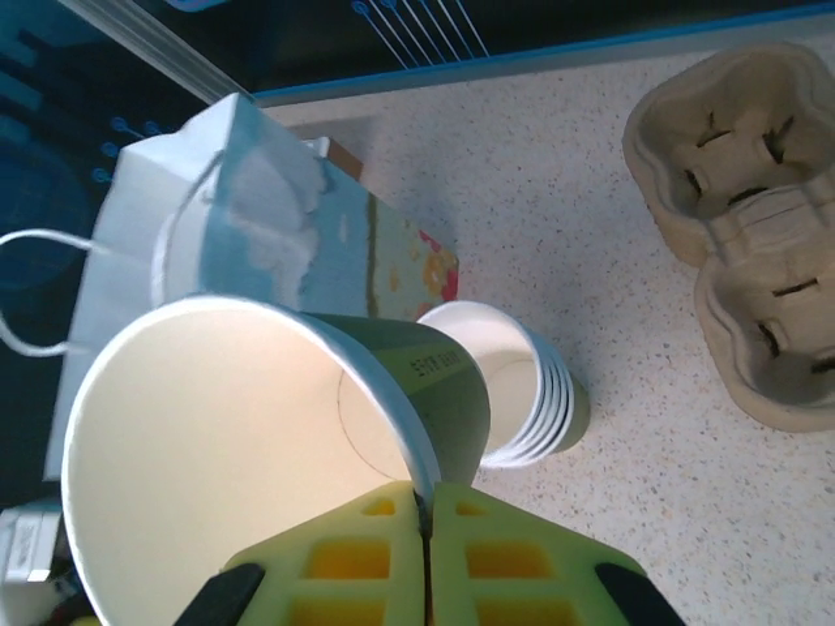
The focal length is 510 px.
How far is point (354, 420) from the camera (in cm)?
17.8
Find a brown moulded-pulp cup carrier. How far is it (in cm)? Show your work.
Location: (750, 222)
Edge pixels: (728, 50), (728, 391)
Size in pixels = 391 − 50 = 341 px
Physical size ≈ 19.7 cm
Distance = focal length × physical size ÷ size in pixels = 510 × 19.7 ÷ 341 = 29.5 cm
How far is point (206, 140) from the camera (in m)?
0.280
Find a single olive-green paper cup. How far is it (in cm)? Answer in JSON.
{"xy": [249, 445], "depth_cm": 14.9}
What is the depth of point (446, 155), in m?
0.537
